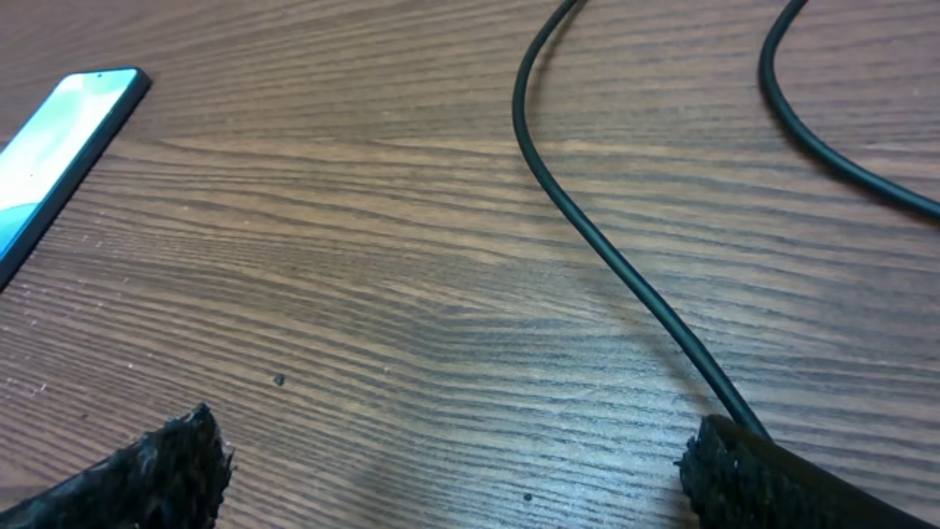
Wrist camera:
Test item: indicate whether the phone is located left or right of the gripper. left
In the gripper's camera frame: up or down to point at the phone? up
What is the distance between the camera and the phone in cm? 26.8 cm
